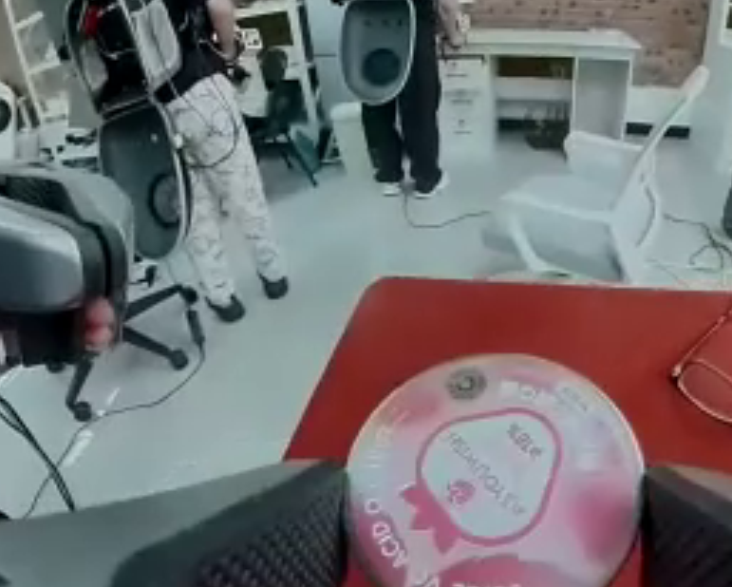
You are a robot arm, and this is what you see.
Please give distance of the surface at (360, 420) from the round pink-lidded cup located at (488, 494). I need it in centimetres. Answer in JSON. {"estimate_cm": 25}
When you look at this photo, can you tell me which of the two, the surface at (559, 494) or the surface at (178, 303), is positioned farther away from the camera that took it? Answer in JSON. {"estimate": "surface at (178, 303)"}
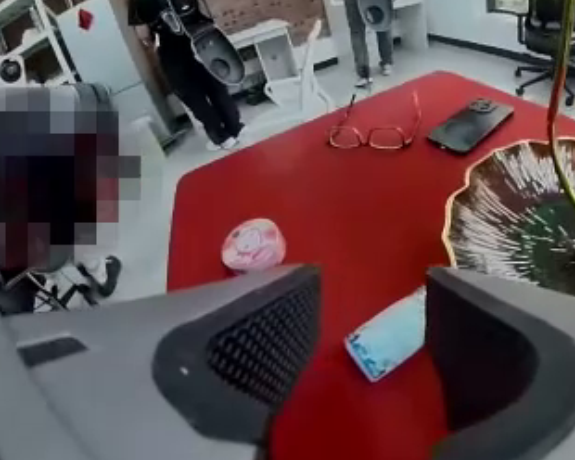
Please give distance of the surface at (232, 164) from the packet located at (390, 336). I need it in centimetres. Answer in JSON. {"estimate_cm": 40}
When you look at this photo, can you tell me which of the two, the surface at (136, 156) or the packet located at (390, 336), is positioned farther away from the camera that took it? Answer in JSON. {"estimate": "surface at (136, 156)"}
